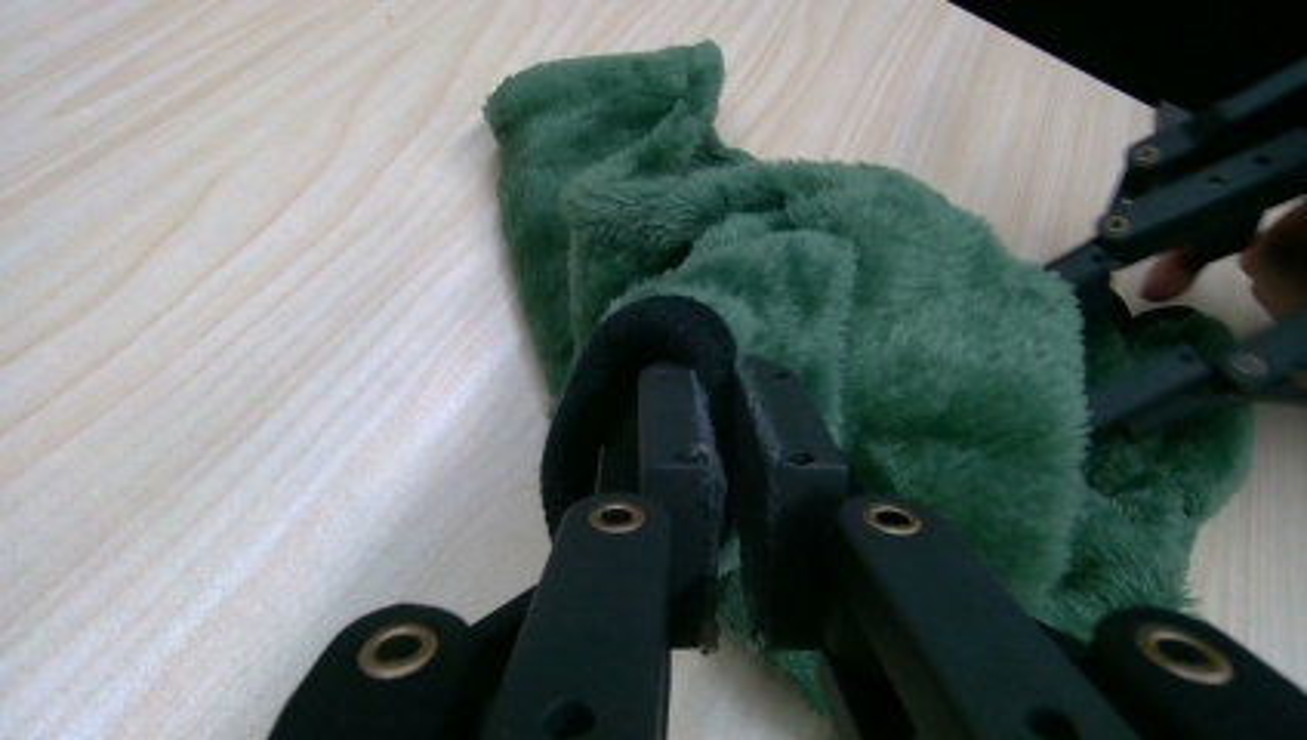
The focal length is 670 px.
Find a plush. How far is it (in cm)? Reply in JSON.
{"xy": [864, 285], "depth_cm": 13.5}
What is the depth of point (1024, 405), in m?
0.117
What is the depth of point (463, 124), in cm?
22.2
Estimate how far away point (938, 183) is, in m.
0.265
